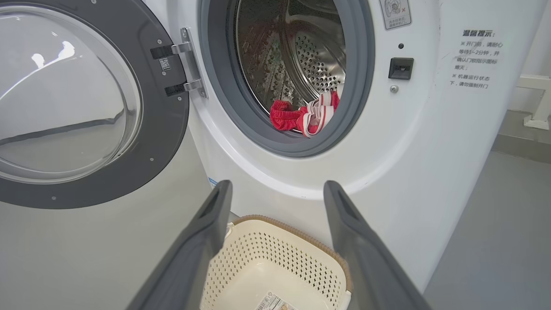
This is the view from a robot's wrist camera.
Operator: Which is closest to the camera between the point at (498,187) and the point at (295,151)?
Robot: The closer one is the point at (295,151).
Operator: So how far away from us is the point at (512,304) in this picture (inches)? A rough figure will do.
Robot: 16 inches, roughly.
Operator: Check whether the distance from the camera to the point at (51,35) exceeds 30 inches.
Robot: No.
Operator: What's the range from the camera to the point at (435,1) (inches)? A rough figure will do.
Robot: Maybe 7 inches.
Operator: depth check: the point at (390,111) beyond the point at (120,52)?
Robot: No.
